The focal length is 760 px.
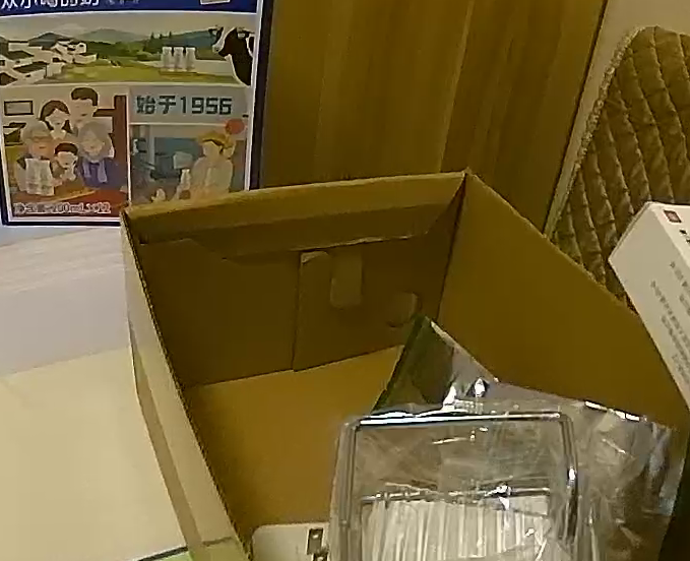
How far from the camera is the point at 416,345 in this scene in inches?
16.53

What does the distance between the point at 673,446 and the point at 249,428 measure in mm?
242

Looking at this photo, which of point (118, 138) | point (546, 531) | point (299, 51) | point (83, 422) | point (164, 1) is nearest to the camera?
point (546, 531)

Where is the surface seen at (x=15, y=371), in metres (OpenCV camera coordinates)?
(-0.219, 0.052, 0.468)

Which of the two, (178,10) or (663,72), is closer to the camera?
(178,10)

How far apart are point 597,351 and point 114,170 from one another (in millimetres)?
415

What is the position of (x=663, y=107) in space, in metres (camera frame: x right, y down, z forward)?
(0.340, -0.202, 0.772)

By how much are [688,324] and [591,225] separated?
712 mm

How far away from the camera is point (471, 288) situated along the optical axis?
480 millimetres

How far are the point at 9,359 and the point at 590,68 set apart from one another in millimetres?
783

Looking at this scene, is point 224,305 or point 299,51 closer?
point 224,305

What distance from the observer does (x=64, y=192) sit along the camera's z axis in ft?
2.01

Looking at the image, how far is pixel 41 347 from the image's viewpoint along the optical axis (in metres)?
0.49

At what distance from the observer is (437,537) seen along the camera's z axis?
0.15m

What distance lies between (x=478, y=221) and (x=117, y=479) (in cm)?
26.0

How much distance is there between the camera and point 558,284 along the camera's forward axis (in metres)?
0.40

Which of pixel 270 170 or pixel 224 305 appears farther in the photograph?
pixel 270 170

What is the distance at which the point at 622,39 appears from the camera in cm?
88.2

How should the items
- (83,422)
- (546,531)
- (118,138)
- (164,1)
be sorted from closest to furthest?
(546,531) < (83,422) < (164,1) < (118,138)

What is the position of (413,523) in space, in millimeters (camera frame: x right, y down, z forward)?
(14, 52, 158)

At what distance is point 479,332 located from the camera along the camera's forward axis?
18.81 inches

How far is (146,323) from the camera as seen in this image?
0.32 meters

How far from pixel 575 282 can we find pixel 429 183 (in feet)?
0.38
